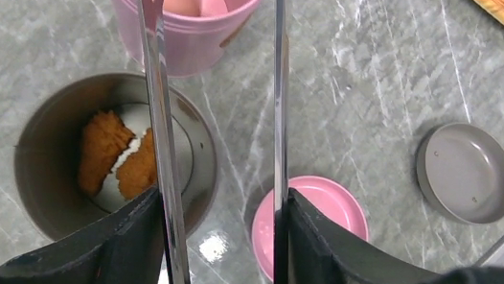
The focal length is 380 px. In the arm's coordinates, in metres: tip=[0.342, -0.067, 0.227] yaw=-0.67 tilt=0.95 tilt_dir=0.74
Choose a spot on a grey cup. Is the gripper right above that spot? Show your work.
Grey cup: pixel (35, 195)
Spot straight below the gripper: (189, 179)
Error right in the image ≈ -0.090 m
Error up in the image ≈ -0.006 m
Image right, in the arm's axes = (cos(yaw), sin(yaw)) = (cos(-0.67), sin(-0.67)) = (0.784, -0.621)
Image up, in the arm's axes = (-sin(yaw), cos(yaw)) = (0.621, 0.784)
Move = error right × image right + error up × image up = -0.090 × (0.784, -0.621) + (-0.006) × (0.621, 0.784) = (-0.074, 0.051) m
New position = tip + move = (0.342, -0.067) + (-0.074, 0.051) = (0.268, -0.016) m
Distance to move = √((-0.074)² + 0.051²) = 0.090 m
Lined up (within 0.02 m)? 0.090 ≥ 0.02, so no
